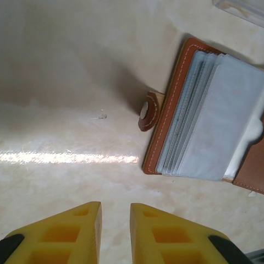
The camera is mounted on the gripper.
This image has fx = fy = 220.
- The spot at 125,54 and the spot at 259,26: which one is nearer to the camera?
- The spot at 125,54
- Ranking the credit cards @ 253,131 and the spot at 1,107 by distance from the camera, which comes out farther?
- The credit cards @ 253,131
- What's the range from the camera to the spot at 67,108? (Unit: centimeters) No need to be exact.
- 13 centimeters
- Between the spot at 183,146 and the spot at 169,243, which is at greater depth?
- The spot at 183,146
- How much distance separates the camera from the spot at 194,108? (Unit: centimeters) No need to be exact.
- 16 centimeters
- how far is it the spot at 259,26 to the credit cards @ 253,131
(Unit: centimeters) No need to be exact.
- 9 centimeters
